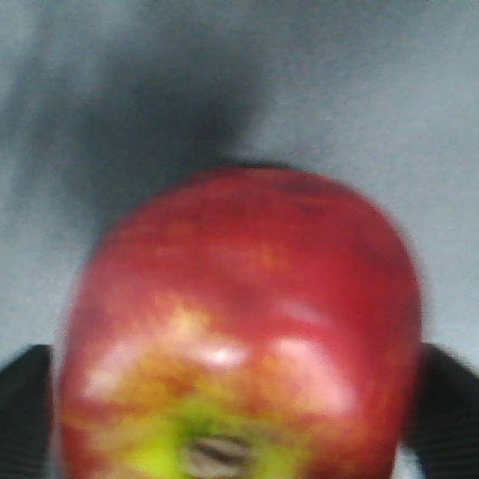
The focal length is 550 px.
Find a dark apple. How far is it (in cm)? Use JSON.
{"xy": [241, 343], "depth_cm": 9.0}
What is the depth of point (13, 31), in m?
0.139
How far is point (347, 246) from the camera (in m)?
0.098
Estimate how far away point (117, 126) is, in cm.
14.5
